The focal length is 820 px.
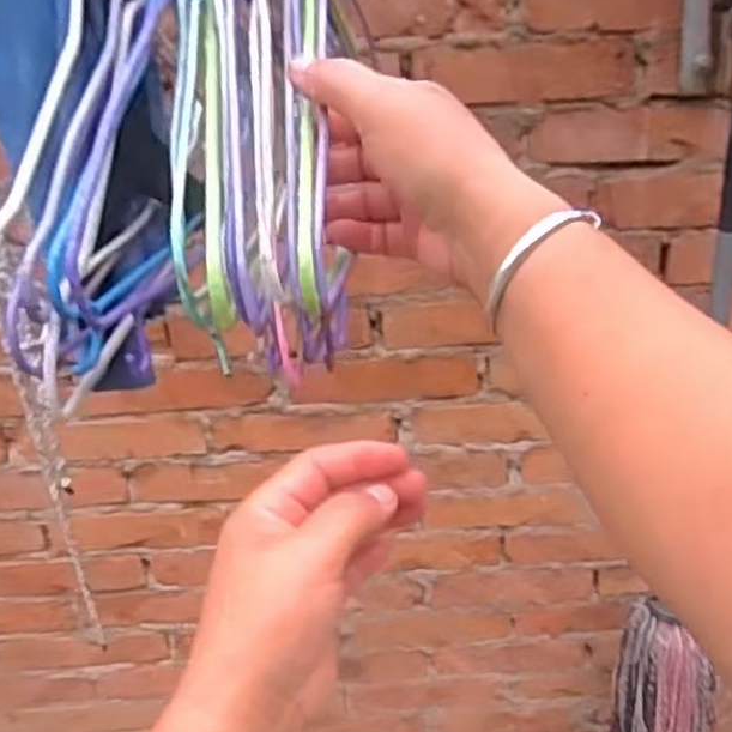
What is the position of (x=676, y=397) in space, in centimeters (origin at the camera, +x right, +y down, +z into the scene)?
(10.6, 1.1, 27.0)

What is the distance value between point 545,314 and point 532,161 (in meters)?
0.683

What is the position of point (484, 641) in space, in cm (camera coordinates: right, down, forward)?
(18.0, 41.5, 117.2)

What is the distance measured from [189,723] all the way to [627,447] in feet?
0.599

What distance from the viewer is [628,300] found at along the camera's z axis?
0.295 metres

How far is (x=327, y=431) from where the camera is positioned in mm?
1057

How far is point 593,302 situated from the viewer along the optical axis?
300 mm

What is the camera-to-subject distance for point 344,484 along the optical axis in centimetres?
35.8

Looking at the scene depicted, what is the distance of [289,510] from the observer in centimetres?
33.4

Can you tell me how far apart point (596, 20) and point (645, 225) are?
0.216m

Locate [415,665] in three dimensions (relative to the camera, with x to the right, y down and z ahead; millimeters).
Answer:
(76, 455, 1187)

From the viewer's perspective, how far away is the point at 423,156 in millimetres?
343

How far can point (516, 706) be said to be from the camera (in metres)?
1.210

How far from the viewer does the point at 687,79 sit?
35.46 inches

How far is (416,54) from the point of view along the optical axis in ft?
3.003

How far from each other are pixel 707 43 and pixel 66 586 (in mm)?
1040
